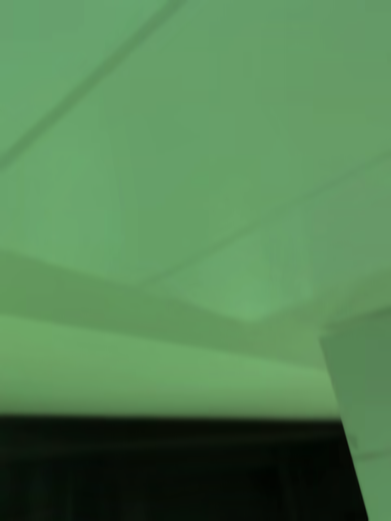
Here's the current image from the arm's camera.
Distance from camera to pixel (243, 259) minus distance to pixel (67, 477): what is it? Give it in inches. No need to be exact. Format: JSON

{"answer_in": -46}

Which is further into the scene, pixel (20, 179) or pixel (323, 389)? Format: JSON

{"answer": "pixel (323, 389)"}

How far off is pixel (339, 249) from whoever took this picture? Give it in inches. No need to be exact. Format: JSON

{"answer_in": 38}

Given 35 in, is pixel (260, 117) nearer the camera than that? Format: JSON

{"answer": true}

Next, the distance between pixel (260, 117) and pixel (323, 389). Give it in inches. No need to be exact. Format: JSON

{"answer_in": 72}

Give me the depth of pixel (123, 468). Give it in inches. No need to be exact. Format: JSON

{"answer_in": 92}

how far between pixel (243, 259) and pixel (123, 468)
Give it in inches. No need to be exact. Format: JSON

{"answer_in": 70}

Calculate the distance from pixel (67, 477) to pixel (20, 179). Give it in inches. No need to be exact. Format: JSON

{"answer_in": 72}

